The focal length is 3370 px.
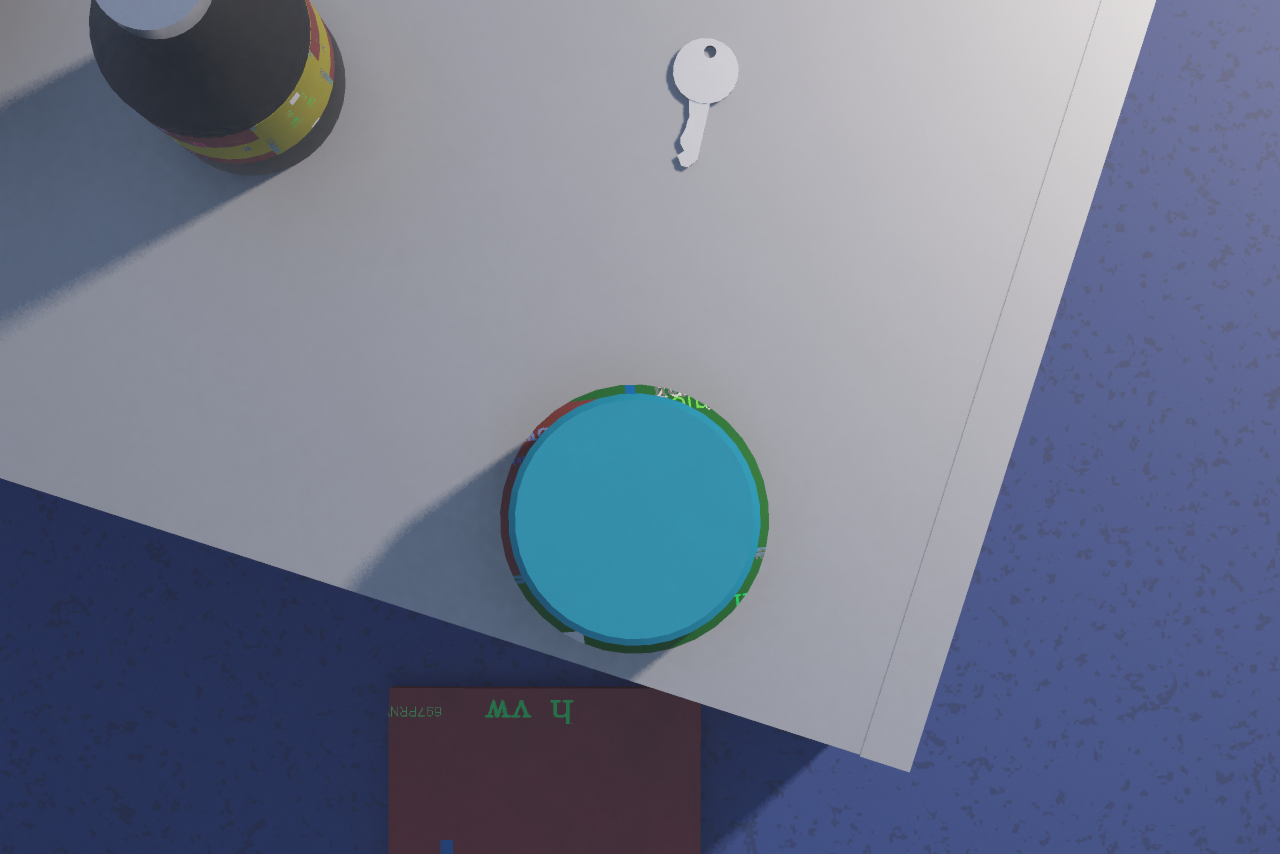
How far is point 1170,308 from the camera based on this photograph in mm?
1338

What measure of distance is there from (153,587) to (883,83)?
40.9 centimetres

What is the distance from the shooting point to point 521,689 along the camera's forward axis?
4.335 feet

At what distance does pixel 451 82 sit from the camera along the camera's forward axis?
1.083m

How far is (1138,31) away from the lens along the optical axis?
3.552ft

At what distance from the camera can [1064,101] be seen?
3.552ft

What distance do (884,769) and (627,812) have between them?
4.08 inches

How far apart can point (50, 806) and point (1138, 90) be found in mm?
516

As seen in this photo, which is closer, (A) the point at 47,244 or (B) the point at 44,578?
(A) the point at 47,244

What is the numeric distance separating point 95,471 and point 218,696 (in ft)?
0.888

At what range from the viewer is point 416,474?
1080 millimetres

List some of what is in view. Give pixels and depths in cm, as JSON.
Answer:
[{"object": "jar", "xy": [634, 519], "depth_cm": 98.5}]

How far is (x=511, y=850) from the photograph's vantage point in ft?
4.331

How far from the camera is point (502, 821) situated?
4.332 feet

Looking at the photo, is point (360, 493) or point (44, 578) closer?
point (360, 493)

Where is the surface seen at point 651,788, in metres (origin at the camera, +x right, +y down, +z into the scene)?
(0.005, 0.142, 1.321)

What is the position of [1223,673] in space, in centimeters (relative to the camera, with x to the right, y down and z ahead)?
(23.1, 9.8, 133.5)
